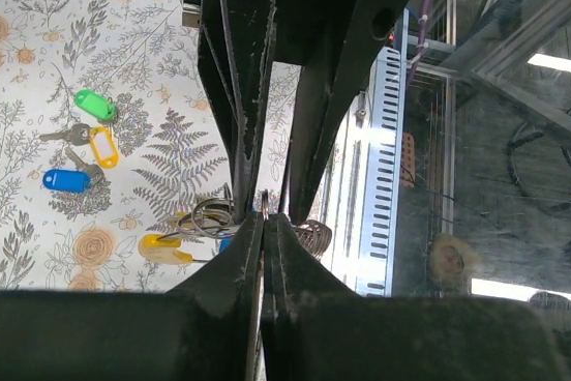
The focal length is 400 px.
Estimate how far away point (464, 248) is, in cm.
45.7
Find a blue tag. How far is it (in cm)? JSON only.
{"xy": [67, 180], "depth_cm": 41.7}
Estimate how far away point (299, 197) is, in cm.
15.4
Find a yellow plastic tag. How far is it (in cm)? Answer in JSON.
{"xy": [101, 143], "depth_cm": 43.7}
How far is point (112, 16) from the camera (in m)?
0.487
